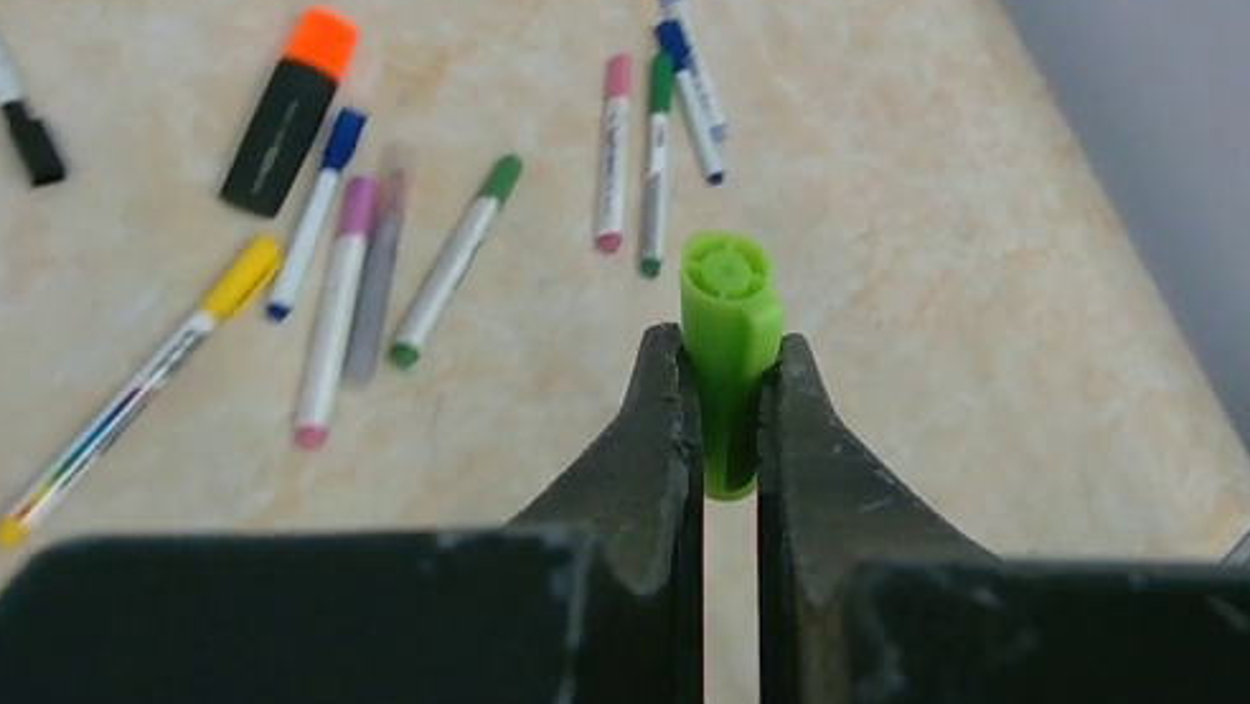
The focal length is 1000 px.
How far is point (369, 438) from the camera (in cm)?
40.8
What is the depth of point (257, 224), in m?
0.418
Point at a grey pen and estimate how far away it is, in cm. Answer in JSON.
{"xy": [362, 354], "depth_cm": 41.3}
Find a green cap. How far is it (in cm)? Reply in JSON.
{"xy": [730, 303], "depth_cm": 12.1}
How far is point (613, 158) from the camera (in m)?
0.529
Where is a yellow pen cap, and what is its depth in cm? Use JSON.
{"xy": [255, 265], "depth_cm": 40.2}
